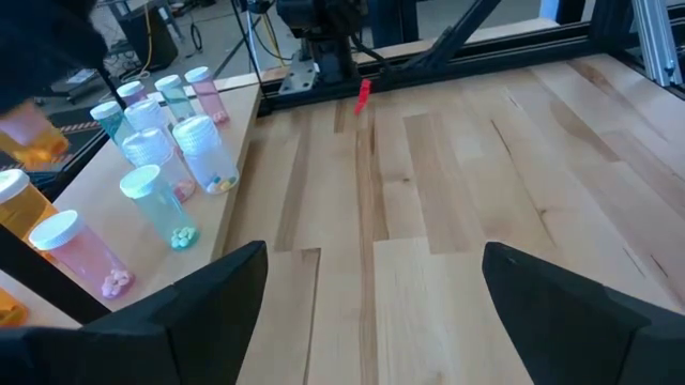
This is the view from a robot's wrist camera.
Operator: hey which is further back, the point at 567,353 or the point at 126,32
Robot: The point at 126,32.
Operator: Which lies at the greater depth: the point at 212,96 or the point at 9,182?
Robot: The point at 212,96.
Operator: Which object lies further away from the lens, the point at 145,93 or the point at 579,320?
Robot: The point at 145,93.
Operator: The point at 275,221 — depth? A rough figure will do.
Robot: 0.33 m.
